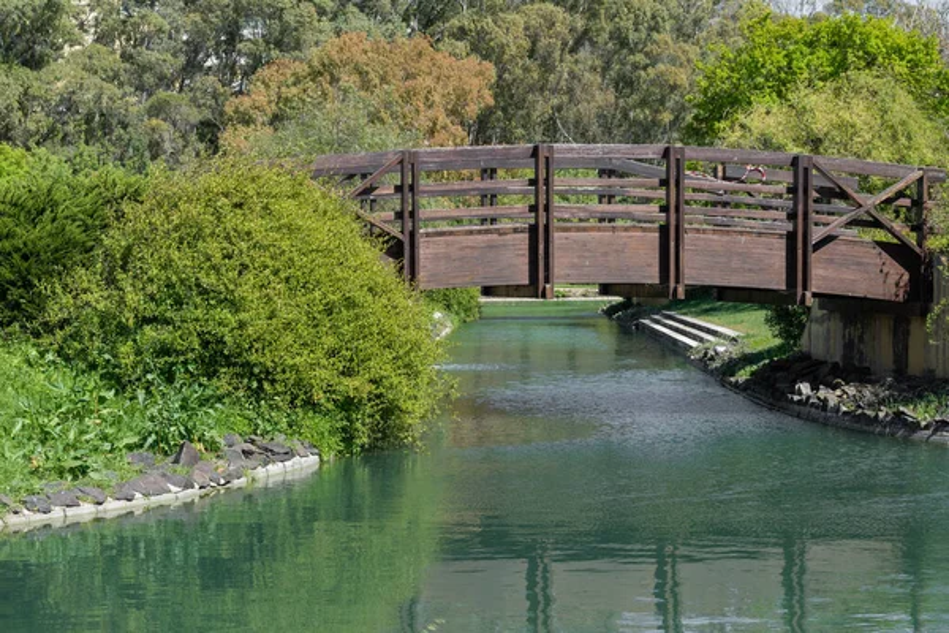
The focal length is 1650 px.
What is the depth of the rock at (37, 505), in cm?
1954.7
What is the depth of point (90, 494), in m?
20.188
